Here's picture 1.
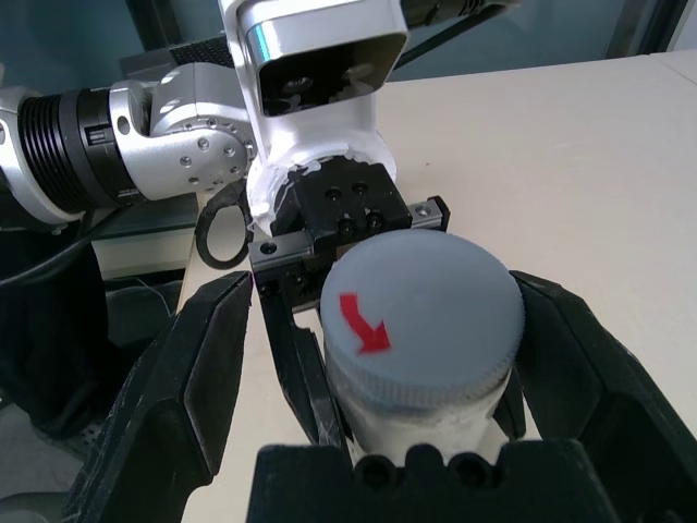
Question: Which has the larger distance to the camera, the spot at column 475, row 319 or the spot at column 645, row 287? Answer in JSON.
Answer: {"estimate": "spot at column 645, row 287"}

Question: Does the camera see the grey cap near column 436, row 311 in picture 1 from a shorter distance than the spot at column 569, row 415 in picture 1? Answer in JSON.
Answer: {"estimate": false}

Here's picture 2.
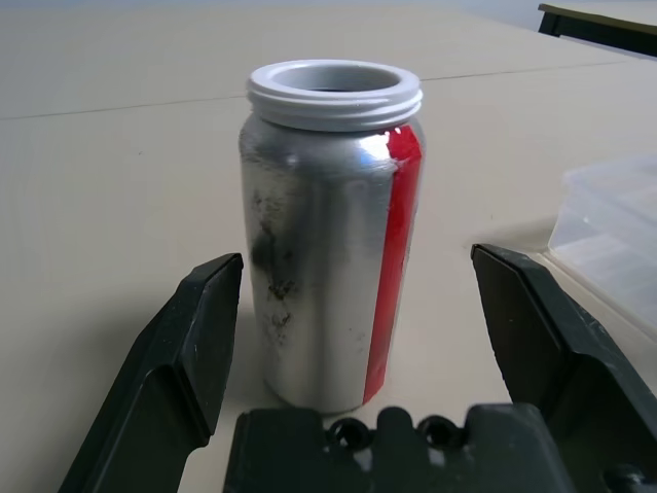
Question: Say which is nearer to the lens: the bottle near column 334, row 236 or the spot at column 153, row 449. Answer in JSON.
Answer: {"estimate": "spot at column 153, row 449"}

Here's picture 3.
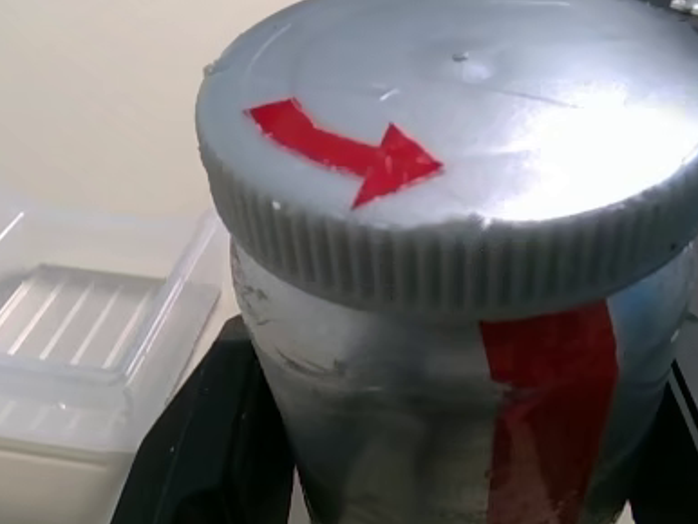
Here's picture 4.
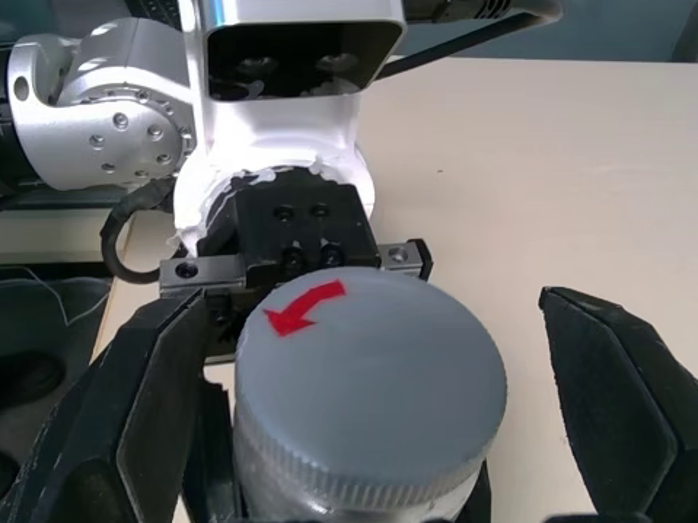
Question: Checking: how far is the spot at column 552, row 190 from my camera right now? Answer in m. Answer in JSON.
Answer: {"estimate_m": 0.470}

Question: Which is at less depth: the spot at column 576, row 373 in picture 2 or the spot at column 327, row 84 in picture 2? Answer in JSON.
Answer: {"estimate": "spot at column 576, row 373 in picture 2"}

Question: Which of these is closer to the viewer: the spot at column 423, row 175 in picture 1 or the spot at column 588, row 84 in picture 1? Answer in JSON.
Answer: {"estimate": "spot at column 423, row 175 in picture 1"}

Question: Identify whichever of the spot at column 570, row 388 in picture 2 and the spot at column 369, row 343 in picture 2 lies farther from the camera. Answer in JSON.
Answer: {"estimate": "spot at column 369, row 343 in picture 2"}

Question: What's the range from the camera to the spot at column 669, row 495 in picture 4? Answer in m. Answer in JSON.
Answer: {"estimate_m": 0.078}

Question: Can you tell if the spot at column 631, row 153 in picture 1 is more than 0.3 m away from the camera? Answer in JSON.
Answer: {"estimate": true}

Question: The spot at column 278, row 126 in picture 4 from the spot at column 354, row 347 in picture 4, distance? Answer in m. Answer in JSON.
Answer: {"estimate_m": 0.085}

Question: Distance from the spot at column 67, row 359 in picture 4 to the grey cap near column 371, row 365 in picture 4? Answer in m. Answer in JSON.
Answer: {"estimate_m": 1.086}

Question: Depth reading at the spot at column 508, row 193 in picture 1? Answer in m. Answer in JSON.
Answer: {"estimate_m": 0.428}

